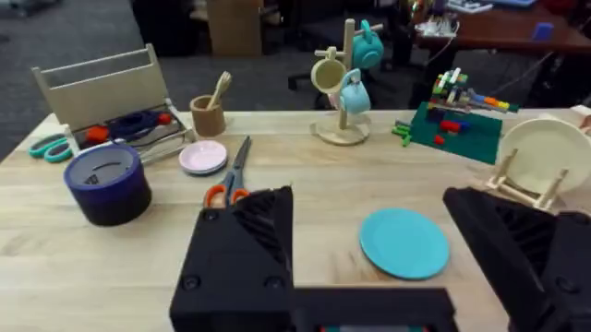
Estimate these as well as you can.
### I want the one farther from the camera, pixel <323, 17> or pixel <21, 149>.
pixel <323, 17>

### What's the length of the vector from pixel <175, 280> to pixel <512, 152>?
505 millimeters

### Kindly provide the distance between pixel <405, 115> and pixel <514, 27>.
1163 millimeters

### What is the depth value of pixel <370, 54>?
549 millimeters

